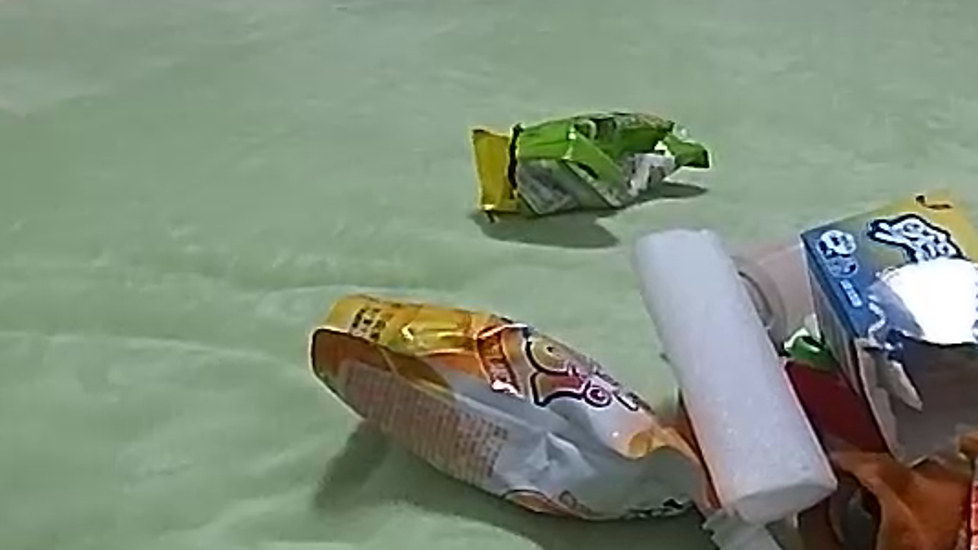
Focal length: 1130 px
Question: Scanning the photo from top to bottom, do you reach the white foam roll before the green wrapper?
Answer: no

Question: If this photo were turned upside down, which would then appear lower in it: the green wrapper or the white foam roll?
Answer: the green wrapper

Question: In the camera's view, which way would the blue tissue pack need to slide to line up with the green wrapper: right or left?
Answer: left

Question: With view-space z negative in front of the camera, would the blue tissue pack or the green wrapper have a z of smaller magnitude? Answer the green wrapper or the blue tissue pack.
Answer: the blue tissue pack

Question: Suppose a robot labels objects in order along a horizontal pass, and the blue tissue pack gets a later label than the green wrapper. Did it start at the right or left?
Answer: left

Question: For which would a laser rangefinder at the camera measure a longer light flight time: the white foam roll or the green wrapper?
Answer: the green wrapper

